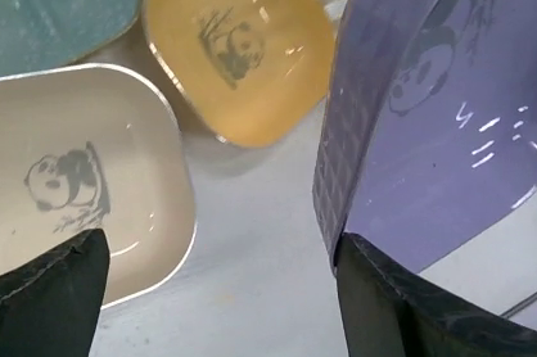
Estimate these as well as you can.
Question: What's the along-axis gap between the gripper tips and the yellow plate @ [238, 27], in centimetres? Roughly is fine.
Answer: Close to 26 cm.

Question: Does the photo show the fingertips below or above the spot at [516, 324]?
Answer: In the photo, the fingertips are above the spot at [516, 324].

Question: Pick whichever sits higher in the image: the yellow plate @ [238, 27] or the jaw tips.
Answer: In the image, the yellow plate @ [238, 27] appears higher than the jaw tips.

